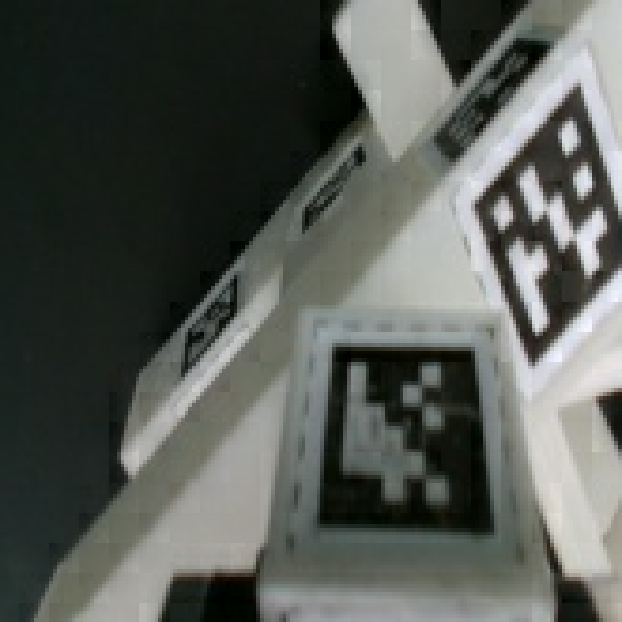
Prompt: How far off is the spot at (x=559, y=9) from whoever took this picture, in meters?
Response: 0.098m

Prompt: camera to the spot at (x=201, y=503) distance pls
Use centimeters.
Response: 10.2cm

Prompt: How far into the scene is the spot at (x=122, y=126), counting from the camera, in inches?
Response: 7.7in

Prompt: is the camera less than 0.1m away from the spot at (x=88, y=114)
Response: no

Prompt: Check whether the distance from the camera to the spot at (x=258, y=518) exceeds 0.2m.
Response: no

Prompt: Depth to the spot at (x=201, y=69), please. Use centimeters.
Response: 19.1cm

